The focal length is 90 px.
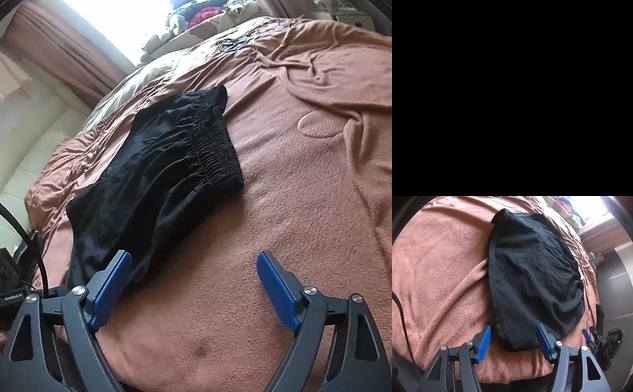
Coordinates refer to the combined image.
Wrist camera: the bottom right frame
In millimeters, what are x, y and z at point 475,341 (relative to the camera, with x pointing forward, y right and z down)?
(73, -34, 37)

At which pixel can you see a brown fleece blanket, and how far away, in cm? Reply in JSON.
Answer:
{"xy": [437, 263], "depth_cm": 8.1}

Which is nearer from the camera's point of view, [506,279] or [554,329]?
[506,279]

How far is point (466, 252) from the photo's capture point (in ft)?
0.346

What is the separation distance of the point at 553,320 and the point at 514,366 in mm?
91

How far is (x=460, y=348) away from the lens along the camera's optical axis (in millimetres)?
61

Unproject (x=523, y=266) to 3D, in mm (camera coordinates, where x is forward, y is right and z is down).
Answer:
(129, 15, -51)

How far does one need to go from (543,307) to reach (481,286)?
0.289ft

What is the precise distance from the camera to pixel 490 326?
0.098m

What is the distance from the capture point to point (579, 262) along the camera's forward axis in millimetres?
429

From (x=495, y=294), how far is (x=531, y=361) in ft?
0.383

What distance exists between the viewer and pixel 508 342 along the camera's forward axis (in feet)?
0.310

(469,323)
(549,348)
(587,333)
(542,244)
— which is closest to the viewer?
(549,348)

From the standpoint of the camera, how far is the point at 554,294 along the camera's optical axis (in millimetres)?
148

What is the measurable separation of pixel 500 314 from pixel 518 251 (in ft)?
0.339

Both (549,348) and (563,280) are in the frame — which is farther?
(563,280)

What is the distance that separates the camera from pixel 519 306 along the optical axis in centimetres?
11.1

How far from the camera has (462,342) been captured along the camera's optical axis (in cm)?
8.3
